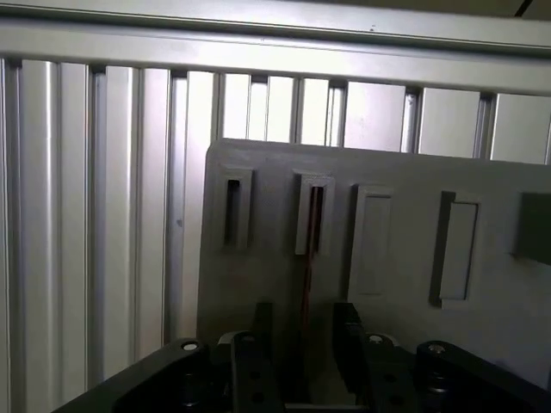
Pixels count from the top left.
[request] In this picture, how far from the camera is the ribbed aluminium table at (86, 215)? Give it in inches.
[reply] Around 6.8 inches.
[request] Please tell me the depth of the slotted grey holder block at (315, 212) as seen from the camera. Give it in inches.
[reply] Around 6.3 inches.
[request] Give me the range from the camera to the point at (281, 46). Give it in inches.
[reply] Around 6.6 inches.
[request] For this image, determine the depth of the point at (497, 22). Give it in inches.
[reply] Around 6.6 inches.
[request] Camera-to-point at (86, 79) range? Give it in inches.
[reply] Around 6.5 inches.
